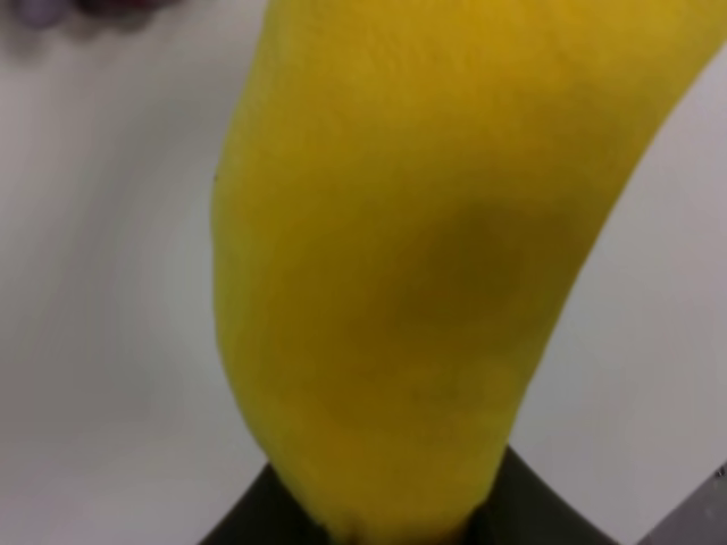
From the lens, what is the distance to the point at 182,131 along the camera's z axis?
0.975 ft

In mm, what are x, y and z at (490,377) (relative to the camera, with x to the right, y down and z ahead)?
(14, 11, 76)

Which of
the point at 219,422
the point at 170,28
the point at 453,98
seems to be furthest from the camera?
the point at 219,422

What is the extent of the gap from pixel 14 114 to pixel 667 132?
275mm

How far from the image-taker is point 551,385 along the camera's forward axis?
0.32 meters

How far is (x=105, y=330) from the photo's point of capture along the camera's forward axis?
31.8 centimetres

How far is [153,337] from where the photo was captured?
319 mm

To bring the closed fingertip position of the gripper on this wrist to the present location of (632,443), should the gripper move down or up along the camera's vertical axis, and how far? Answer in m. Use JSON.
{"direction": "down", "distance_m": 0.051}

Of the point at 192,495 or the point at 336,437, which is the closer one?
the point at 336,437

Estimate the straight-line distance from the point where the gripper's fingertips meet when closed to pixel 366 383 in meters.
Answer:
0.05

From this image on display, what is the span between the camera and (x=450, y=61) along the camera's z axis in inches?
2.45

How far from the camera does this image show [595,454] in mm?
326

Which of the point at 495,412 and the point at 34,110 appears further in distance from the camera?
the point at 34,110

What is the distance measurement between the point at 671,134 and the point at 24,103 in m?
0.27

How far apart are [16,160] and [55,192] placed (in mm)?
21

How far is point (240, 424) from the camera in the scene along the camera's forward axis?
1.078 feet

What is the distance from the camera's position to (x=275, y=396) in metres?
0.08

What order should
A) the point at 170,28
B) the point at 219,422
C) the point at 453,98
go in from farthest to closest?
the point at 219,422 > the point at 170,28 > the point at 453,98

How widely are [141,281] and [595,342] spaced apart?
0.676 ft

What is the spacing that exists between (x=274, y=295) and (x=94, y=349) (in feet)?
0.90

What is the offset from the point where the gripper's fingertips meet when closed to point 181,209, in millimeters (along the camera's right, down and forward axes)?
(-85, -56, 185)

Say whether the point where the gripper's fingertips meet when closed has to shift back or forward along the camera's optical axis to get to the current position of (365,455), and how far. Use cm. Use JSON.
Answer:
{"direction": "back", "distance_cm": 4.3}

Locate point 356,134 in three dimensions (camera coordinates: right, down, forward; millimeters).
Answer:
(-1, -13, 65)

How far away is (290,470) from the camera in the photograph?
8.2 cm

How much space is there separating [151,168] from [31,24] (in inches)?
2.87

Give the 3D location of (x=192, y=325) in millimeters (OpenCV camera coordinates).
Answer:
(-80, 23, 317)

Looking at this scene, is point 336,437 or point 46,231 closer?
point 336,437
